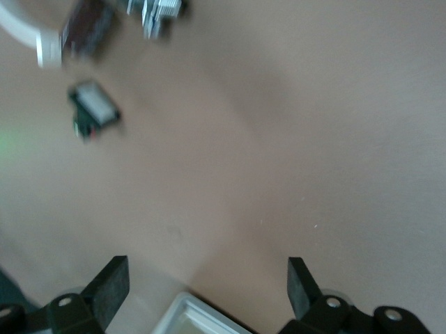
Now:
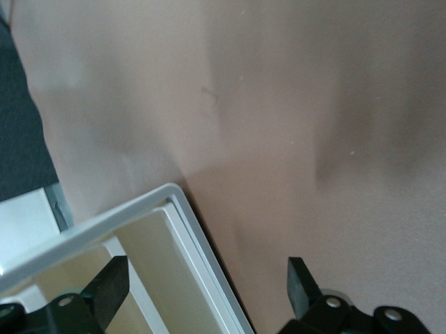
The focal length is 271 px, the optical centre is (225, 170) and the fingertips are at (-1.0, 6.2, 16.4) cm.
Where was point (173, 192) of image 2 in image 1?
[185, 298]
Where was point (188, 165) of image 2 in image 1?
[183, 275]
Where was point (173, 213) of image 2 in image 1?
[194, 313]
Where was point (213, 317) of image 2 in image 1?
out of view
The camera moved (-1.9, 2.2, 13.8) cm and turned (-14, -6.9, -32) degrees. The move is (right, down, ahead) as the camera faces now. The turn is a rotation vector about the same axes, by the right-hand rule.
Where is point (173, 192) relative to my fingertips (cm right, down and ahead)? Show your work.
In image 1: (185, 298)
Lens distortion: small
With the camera's turn undone = (185, 298) rotated by (14, 6.9, 32) degrees = (179, 198)
Disparity in x = 179 - 173 = 6 px, too small to triangulate
Depth ≈ 28.7 cm
Right of the camera = (x - centre x) × depth / focal length = (173 - 225) × 28.7 / 271 = -5.5 cm
Down from the camera = (y - centre y) × depth / focal length = (192 - 170) × 28.7 / 271 = 2.3 cm
Offset = (right, down, depth) - fingertips = (-5.5, 2.3, 28.7) - (-1.0, 6.2, 16.4) = (-4.5, -3.9, 12.3) cm
Is that point where the fingertips would close? no
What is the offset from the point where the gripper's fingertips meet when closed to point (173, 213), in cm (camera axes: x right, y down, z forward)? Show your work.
In image 1: (194, 313)
Lens distortion: small
With the camera's turn undone = (194, 313) rotated by (14, 6.9, 32) degrees = (179, 213)
Disparity in x = 179 - 173 = 6 px, too small to triangulate
Depth ≈ 28.7 cm
Right of the camera = (x - centre x) × depth / focal length = (173 - 225) × 28.7 / 271 = -5.5 cm
Down from the camera = (y - centre y) × depth / focal length = (213 - 170) × 28.7 / 271 = 4.6 cm
Offset = (right, down, depth) - fingertips = (-5.5, 4.6, 28.7) - (-1.0, 6.2, 16.4) = (-4.5, -1.6, 12.3) cm
Is that point where the fingertips would close? no
